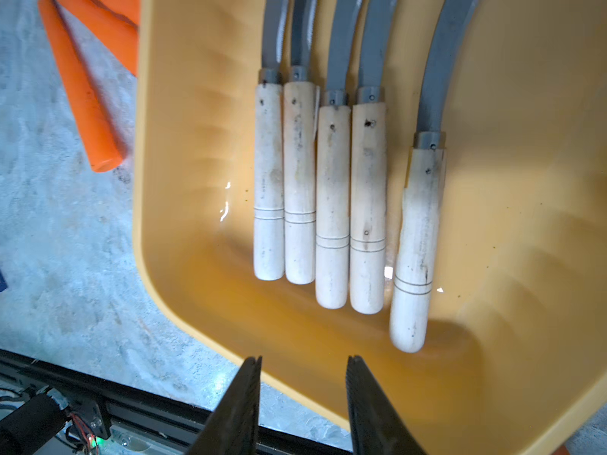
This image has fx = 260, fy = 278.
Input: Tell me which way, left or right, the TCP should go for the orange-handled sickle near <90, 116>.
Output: left
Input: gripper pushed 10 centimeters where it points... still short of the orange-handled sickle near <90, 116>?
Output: yes
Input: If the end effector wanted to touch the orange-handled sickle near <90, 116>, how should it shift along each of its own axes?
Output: 19.0 centimeters left, 6.7 centimeters up, 18.2 centimeters forward
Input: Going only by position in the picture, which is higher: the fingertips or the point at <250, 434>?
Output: the fingertips
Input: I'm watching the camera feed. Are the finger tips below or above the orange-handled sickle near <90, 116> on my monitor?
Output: below
